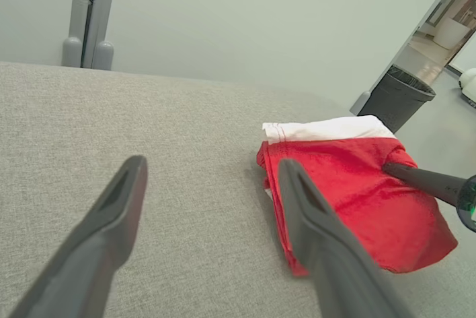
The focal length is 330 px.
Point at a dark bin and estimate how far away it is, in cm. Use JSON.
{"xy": [394, 98], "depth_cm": 121.3}
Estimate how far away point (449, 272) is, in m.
0.367
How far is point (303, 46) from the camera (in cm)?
98.6
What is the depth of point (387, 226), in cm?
29.3
